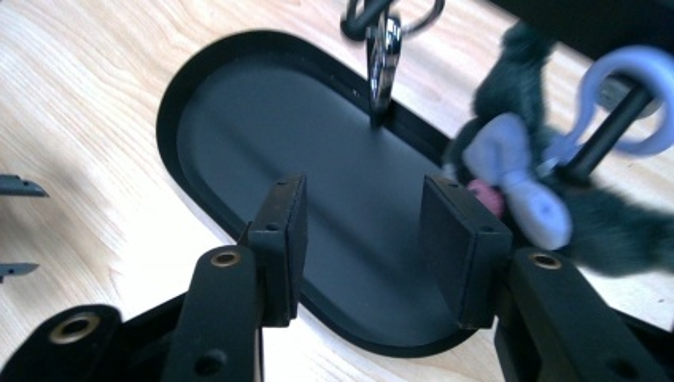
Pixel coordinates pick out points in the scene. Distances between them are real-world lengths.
- dist the spot at pixel (69,120) to the spot at pixel (337,97): 251 millimeters
- depth reading for the dark furry charm at (509,96): 145 millimeters
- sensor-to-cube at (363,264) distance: no cube in this image
- the spot at pixel (490,333) z-depth: 237 millimeters
